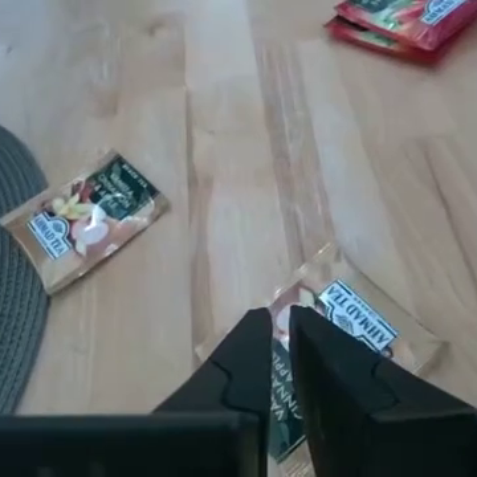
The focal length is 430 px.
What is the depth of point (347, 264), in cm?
18.6
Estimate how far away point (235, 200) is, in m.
0.218
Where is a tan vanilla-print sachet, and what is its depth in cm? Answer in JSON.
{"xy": [74, 224], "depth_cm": 22.6}
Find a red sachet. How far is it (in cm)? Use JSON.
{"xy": [419, 21], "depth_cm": 23.8}
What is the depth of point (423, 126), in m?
0.215
